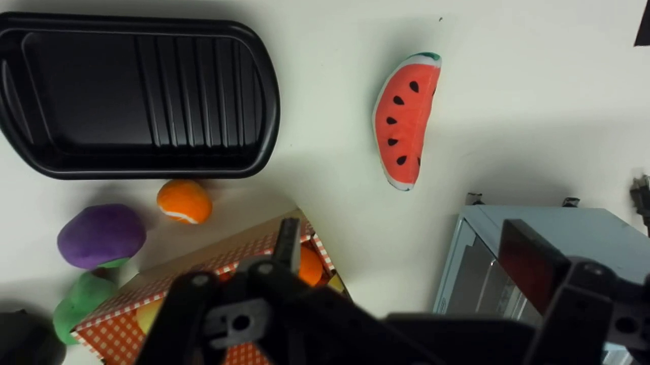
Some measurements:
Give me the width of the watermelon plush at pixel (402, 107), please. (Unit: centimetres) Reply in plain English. The watermelon plush at pixel (402, 107) is approximately 5.4 centimetres in width.
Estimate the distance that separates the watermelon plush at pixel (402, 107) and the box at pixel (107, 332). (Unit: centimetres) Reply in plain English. The watermelon plush at pixel (402, 107) and the box at pixel (107, 332) are 39.1 centimetres apart.
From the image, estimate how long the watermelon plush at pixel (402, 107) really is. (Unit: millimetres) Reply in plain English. A ruler laid along the watermelon plush at pixel (402, 107) would read about 126 millimetres.
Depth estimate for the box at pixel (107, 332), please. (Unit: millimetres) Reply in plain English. The distance between the lens and the box at pixel (107, 332) is 401 millimetres.
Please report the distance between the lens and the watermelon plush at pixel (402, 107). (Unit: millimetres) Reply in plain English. The camera sees the watermelon plush at pixel (402, 107) at a depth of 362 millimetres.
